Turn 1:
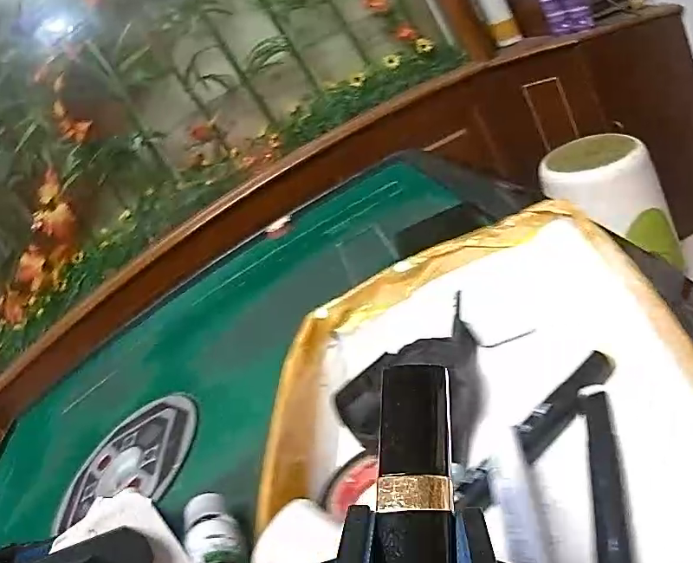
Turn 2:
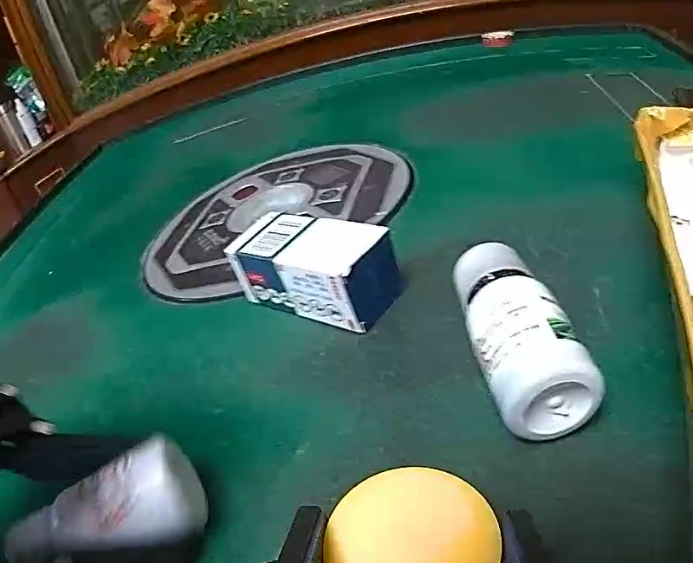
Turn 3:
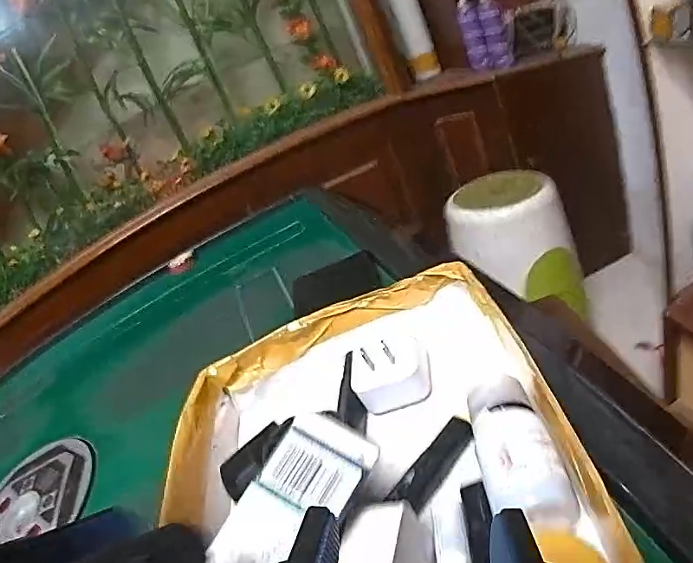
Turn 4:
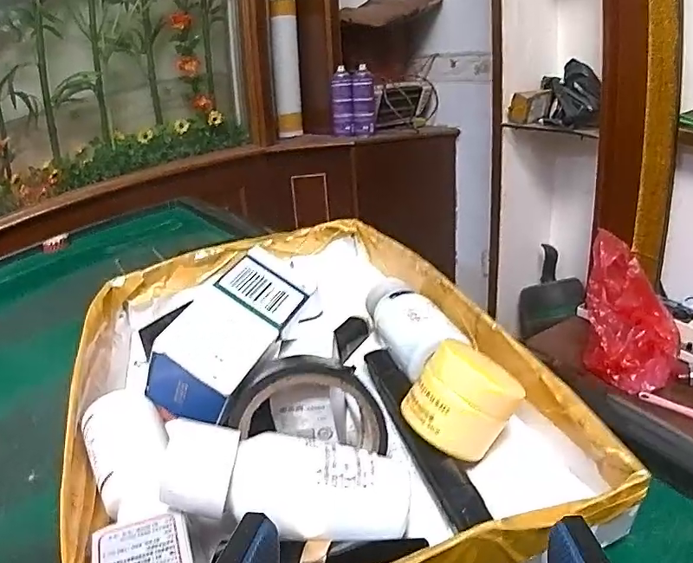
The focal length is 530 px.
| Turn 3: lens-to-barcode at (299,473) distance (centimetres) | 19 |
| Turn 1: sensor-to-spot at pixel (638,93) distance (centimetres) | 129 |
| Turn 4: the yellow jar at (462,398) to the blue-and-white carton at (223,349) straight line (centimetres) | 9 |
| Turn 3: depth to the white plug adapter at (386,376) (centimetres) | 29 |
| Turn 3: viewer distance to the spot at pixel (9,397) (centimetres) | 64 |
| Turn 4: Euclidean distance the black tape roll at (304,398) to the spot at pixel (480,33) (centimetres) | 162 |
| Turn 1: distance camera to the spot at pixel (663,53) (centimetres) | 124 |
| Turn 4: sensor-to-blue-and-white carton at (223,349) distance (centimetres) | 20 |
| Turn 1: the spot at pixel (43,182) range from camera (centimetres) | 136 |
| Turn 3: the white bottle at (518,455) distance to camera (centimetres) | 19 |
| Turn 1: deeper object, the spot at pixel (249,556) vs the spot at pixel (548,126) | spot at pixel (548,126) |
